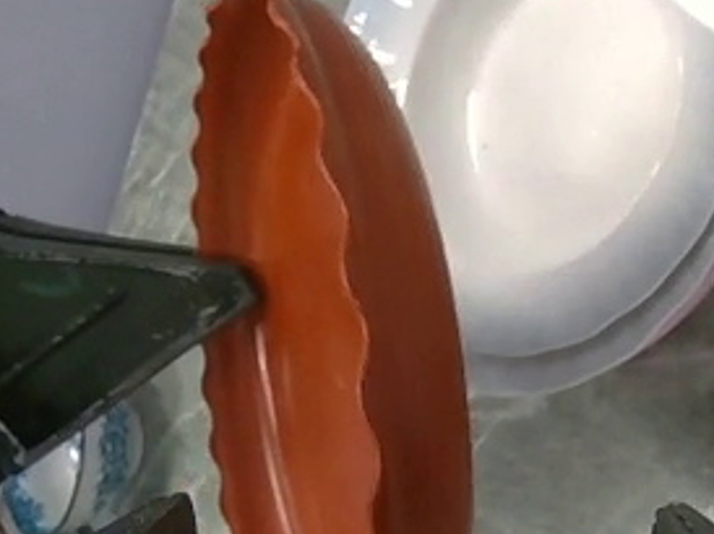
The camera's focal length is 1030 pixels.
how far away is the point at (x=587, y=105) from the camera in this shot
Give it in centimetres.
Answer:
37.2
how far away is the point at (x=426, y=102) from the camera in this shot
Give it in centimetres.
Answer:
41.6
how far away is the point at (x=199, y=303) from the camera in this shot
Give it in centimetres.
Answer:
29.9
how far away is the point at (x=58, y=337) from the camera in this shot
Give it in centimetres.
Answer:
29.8
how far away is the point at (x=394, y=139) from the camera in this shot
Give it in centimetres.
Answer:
17.1
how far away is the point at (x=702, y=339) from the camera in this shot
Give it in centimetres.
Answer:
35.4
